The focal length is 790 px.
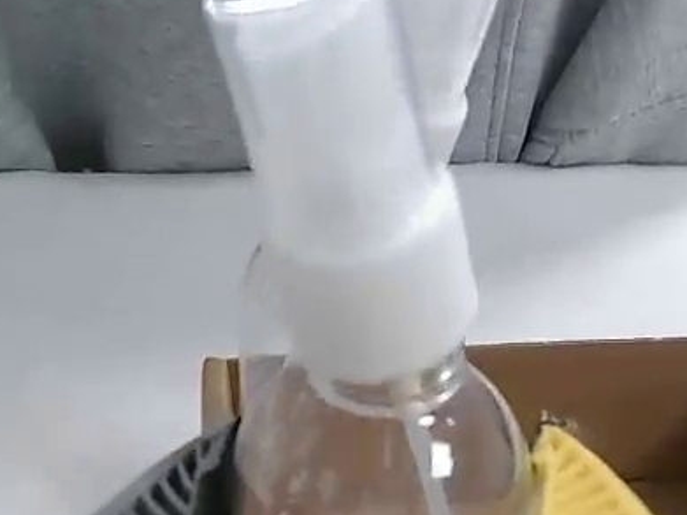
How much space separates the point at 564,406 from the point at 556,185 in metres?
0.209

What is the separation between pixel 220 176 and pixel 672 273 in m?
0.210

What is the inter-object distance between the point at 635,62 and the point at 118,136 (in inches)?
9.46

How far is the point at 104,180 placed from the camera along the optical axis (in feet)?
1.228

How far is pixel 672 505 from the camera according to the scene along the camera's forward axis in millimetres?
226

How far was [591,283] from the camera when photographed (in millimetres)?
330

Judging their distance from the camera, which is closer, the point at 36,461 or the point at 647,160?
the point at 36,461

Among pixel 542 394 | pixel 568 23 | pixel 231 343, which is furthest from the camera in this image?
pixel 568 23

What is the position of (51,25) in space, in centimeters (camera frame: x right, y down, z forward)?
(-11.5, -9.1, 31.5)

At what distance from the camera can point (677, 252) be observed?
357mm

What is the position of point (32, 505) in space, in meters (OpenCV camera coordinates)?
(-0.084, 0.067, 0.211)

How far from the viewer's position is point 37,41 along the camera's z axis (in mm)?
321

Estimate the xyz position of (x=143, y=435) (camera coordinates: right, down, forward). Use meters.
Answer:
(-0.060, 0.054, 0.236)

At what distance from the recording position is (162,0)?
31.2 cm

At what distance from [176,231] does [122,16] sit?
0.291ft

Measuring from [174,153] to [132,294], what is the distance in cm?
9.7

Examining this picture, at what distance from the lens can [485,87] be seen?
0.377m

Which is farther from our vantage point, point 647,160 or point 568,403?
point 647,160

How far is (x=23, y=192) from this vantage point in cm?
35.8

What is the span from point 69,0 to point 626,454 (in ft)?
0.836

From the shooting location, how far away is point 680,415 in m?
0.221

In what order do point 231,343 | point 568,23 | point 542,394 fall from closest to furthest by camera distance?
point 542,394 < point 231,343 < point 568,23
